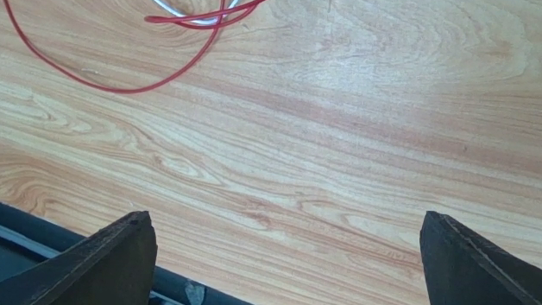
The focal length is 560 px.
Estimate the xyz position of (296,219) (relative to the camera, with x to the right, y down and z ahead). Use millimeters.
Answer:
(14, 36, 297)

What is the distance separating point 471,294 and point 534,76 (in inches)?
5.79

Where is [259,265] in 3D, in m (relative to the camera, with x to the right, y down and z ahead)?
(-0.006, 0.065, 0.320)

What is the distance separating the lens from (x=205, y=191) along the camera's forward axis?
321 mm

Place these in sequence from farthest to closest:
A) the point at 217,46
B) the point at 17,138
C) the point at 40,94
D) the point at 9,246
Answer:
1. the point at 9,246
2. the point at 17,138
3. the point at 40,94
4. the point at 217,46

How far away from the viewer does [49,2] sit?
333 mm

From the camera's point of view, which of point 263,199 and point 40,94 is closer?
point 263,199

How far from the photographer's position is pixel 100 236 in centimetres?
12.5

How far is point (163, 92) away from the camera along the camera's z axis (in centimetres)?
31.3

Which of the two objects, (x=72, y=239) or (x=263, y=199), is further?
(x=72, y=239)

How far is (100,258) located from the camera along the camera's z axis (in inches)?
4.28

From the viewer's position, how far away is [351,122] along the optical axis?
0.265 metres

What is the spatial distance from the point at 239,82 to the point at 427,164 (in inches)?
4.07

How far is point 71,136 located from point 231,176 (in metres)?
0.120

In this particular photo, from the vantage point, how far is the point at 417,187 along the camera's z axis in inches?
10.21

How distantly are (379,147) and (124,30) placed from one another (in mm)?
156

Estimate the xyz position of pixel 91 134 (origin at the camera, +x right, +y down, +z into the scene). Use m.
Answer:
(-0.111, -0.011, 0.351)

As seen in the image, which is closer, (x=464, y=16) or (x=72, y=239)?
(x=464, y=16)

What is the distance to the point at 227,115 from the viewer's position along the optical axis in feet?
0.977

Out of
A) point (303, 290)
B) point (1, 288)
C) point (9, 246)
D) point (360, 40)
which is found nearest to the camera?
point (1, 288)

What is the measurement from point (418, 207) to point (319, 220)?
54 millimetres

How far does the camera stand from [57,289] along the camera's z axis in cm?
9.2

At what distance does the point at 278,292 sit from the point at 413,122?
13.1cm
